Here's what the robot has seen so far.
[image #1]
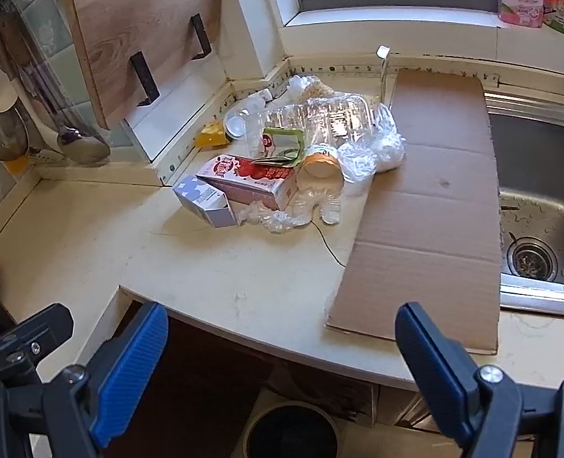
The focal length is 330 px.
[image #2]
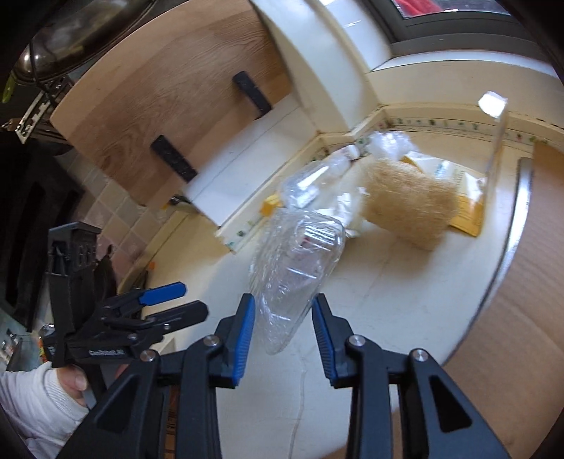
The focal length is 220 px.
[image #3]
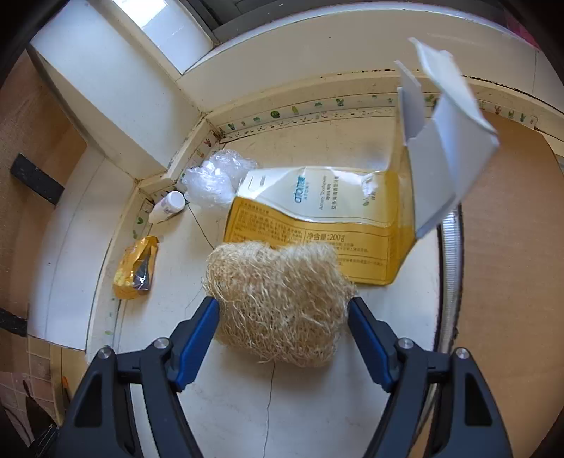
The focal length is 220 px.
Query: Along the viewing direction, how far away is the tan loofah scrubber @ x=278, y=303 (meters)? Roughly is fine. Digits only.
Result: 0.10
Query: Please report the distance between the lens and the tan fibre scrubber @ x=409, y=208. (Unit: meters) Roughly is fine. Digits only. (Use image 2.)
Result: 0.15
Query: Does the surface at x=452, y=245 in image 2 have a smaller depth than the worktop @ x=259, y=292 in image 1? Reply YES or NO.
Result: YES.
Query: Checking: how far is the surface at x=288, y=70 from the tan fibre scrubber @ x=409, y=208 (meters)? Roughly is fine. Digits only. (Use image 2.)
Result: 0.30
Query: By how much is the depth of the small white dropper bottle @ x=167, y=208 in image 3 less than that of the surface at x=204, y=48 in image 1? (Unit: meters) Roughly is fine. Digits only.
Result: 0.26
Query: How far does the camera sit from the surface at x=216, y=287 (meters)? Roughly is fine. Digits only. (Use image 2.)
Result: 0.33
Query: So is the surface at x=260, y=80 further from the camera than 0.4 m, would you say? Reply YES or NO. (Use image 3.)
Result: NO.
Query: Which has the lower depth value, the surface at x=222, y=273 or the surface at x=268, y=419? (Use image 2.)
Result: surface at x=268, y=419
